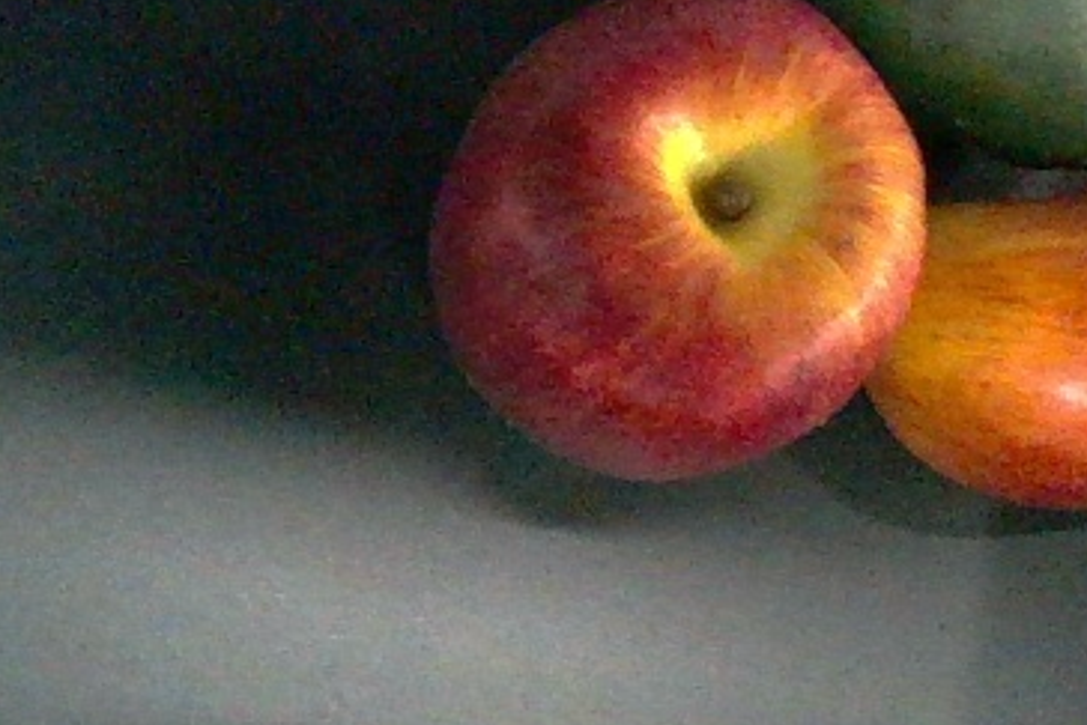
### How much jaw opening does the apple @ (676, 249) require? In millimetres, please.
Approx. 78 mm

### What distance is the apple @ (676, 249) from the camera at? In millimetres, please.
Approx. 172 mm

